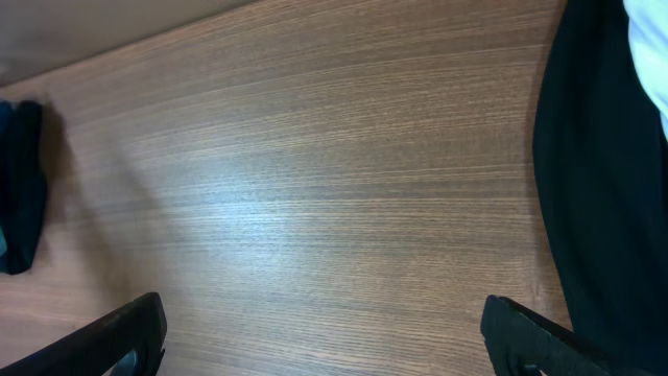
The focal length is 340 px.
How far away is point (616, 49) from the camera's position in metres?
0.234

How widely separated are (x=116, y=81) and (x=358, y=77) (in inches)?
14.01

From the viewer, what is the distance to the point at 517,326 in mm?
79

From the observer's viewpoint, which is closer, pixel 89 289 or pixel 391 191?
pixel 391 191

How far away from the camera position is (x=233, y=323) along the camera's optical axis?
1.145 ft

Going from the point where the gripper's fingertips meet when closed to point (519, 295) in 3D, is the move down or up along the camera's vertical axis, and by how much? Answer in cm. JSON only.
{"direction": "down", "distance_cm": 4.7}

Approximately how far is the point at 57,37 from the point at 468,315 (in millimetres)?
584

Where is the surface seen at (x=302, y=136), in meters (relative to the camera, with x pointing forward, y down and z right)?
(0.343, -0.051, -0.029)

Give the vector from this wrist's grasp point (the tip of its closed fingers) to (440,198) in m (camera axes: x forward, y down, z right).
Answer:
(0.190, -0.025, 0.093)

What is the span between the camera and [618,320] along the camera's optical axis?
0.221 metres

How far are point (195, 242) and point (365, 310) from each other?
8.10 inches

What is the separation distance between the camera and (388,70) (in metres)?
0.315

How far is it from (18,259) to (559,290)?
66.2cm

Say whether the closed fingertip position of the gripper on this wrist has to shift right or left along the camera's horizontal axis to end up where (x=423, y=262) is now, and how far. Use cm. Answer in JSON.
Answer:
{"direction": "right", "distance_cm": 7.8}

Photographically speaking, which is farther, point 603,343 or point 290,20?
point 290,20

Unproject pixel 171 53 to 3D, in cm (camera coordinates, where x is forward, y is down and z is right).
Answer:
(43.0, -17.1, -20.3)

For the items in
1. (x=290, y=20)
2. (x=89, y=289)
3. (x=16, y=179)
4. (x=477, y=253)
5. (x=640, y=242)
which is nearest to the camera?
(x=640, y=242)

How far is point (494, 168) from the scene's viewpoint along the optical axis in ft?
0.892

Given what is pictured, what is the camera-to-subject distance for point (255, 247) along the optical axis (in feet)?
1.147

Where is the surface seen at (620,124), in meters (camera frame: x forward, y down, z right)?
(0.227, -0.042, 0.196)

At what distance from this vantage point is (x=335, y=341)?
30.5 centimetres

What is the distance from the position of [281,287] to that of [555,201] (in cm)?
24.7

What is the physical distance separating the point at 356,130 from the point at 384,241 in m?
0.107

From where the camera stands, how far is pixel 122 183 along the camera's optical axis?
43.8cm

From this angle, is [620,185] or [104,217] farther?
[104,217]

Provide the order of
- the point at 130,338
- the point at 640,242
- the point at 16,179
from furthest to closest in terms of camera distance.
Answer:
the point at 16,179 → the point at 640,242 → the point at 130,338

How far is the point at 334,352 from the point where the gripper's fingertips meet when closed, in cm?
23.9
